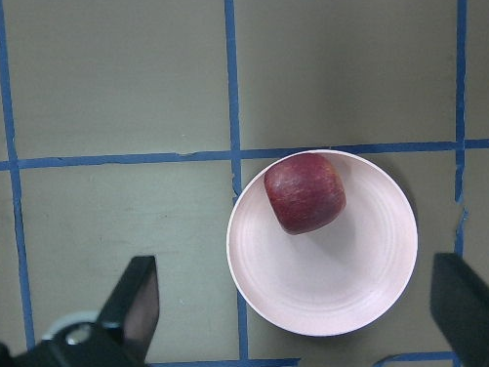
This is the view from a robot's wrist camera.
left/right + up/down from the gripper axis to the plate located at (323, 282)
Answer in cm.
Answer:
Right: 5.0 cm; down: 16.8 cm.
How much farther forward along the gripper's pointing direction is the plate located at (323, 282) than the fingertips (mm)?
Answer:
315 mm.
